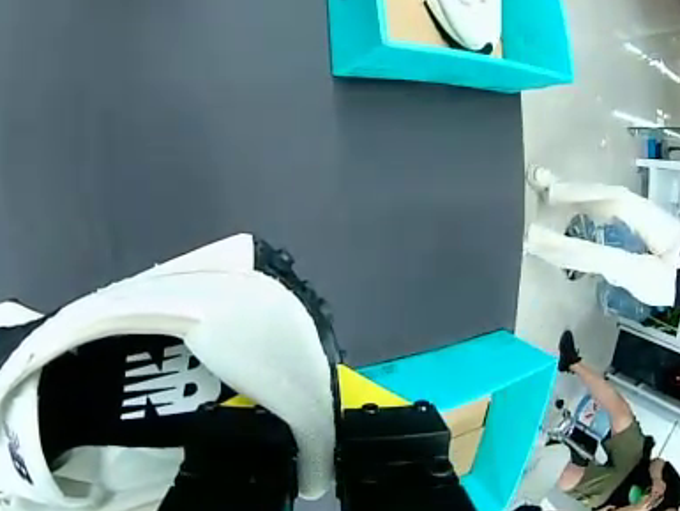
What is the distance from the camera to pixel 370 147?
1.498 ft

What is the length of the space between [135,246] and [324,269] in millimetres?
236

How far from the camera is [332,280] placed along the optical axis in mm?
479

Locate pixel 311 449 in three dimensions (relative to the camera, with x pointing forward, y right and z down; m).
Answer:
(0.084, -0.006, 0.049)

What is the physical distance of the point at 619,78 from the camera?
68.28 inches

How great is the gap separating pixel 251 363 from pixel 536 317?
2028 millimetres

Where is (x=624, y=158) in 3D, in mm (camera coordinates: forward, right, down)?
(1857, 1891, -596)

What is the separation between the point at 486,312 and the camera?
0.585m

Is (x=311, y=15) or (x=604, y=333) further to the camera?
(x=604, y=333)

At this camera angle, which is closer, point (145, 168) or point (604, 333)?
point (145, 168)

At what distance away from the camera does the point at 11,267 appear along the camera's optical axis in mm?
332

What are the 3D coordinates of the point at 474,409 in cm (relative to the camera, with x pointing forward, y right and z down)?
(63.0, 25.6, 29.3)

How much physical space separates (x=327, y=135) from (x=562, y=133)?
170.7 cm

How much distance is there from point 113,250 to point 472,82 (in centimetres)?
51.0

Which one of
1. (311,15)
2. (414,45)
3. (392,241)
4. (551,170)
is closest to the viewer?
(414,45)

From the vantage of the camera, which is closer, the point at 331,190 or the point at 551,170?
the point at 331,190

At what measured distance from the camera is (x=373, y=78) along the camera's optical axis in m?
0.438

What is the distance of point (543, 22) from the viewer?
1.299ft

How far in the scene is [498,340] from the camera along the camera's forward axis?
22.50 inches

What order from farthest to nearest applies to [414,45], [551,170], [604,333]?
[604,333], [551,170], [414,45]

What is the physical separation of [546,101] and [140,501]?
1.977 metres

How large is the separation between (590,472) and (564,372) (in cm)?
74.1

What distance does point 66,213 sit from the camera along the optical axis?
349 mm
